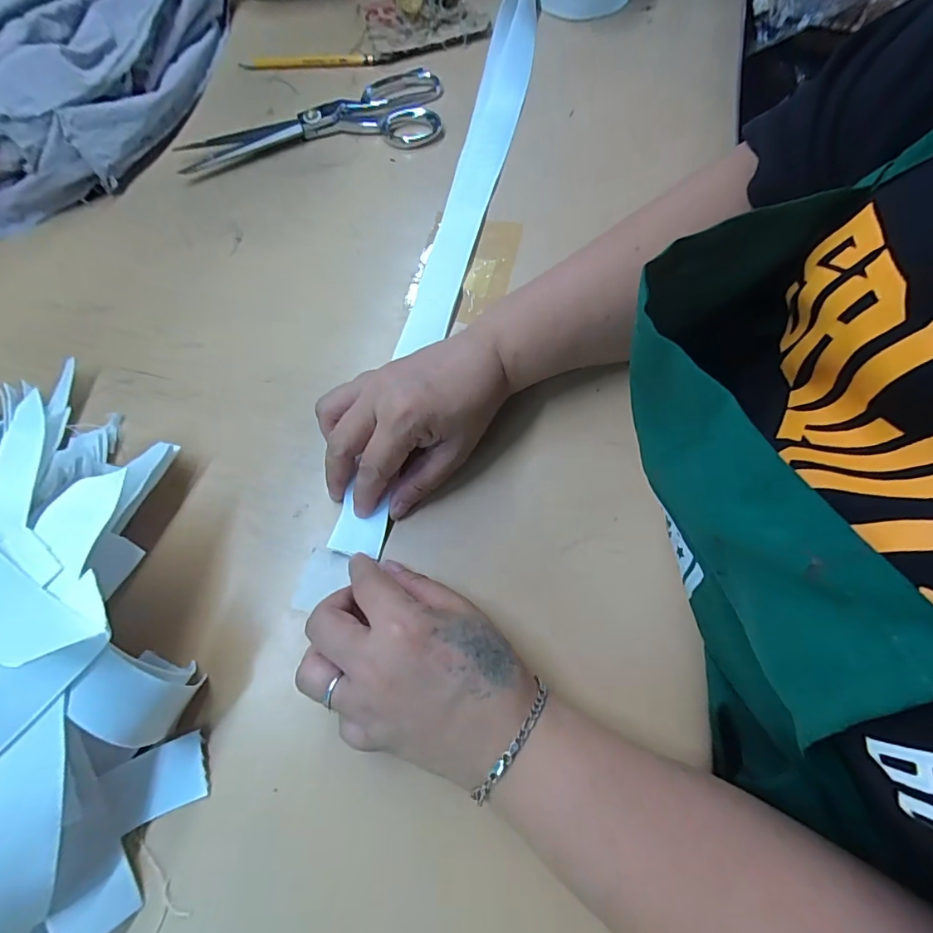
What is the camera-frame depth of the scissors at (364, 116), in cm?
43.8
